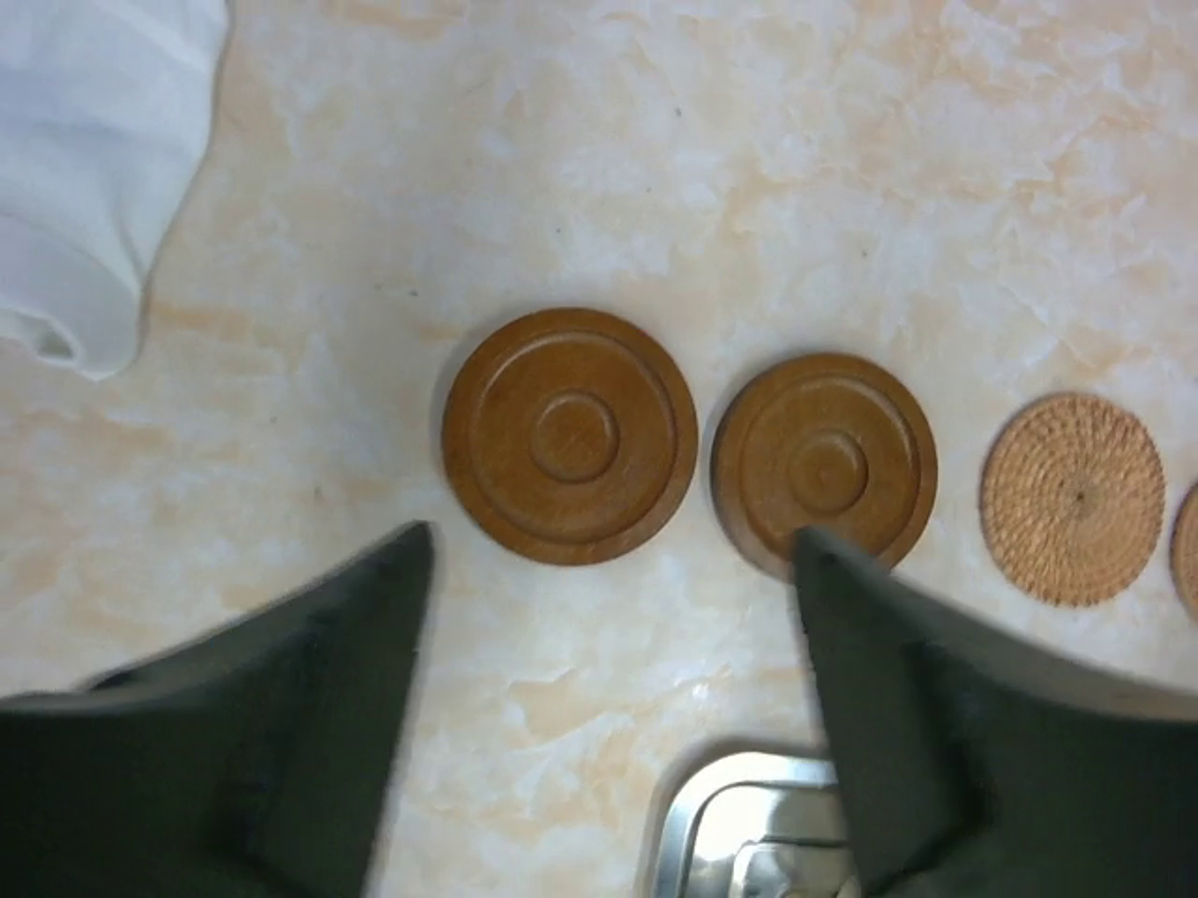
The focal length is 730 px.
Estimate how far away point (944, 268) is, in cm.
35.4
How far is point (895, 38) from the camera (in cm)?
34.8
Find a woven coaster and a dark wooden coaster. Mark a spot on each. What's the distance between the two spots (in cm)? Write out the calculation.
Woven coaster: pixel (1075, 477), depth ≈ 36.3 cm
Dark wooden coaster: pixel (568, 425), depth ≈ 31.2 cm
Offset across the image ≈ 25.3 cm
Depth offset = 36.3 − 31.2 = 5.1 cm
Straight-line distance = √(offset across the image² + depth offset²) = √(25.3² + 5.1²) = 25.8 cm
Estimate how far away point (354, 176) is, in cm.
30.2
